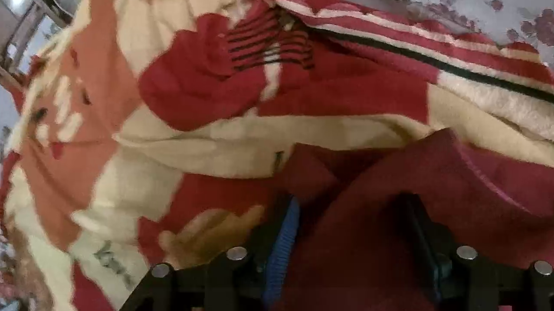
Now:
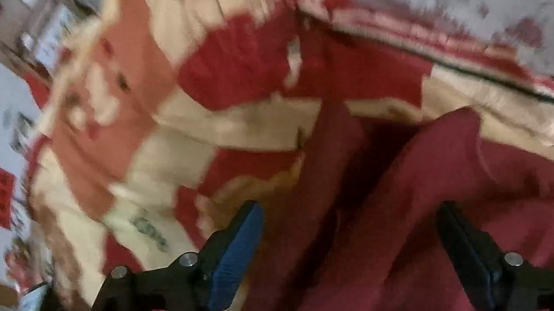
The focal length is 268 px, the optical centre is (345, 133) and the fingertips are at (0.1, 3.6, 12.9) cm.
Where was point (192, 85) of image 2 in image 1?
[156, 99]
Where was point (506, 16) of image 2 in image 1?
[523, 10]
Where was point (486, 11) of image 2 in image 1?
[499, 4]
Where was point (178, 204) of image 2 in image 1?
[141, 240]
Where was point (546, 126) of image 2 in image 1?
out of view
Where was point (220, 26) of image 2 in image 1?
[188, 30]
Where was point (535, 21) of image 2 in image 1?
out of view
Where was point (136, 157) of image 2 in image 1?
[98, 181]
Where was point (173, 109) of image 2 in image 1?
[136, 127]
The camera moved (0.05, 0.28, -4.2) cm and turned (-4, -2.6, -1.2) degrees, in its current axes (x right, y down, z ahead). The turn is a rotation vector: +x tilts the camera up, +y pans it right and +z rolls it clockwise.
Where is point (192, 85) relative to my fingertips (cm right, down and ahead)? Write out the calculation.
Match in image 1: (156, 99)
Lens distortion: too large to triangulate
Estimated depth: about 22.8 cm
Right of the camera: about -14.9 cm
Down from the camera: about -4.6 cm
From the fingertips = (right, down, depth) - fingertips = (-14.9, -4.6, 22.8) - (0.1, 3.6, 12.9) = (-15.0, -8.2, 9.9) cm
Is that point where the fingertips would close? no
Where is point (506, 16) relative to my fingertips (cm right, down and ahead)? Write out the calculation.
Match in image 1: (523, 10)
Lens distortion: too large to triangulate
Estimated depth: about 16.4 cm
Right of the camera: about 12.4 cm
Down from the camera: about -9.0 cm
From the fingertips = (right, down, depth) - fingertips = (12.4, -9.0, 16.4) - (0.1, 3.6, 12.9) = (12.3, -12.6, 3.5) cm
Is that point where the fingertips would close? no
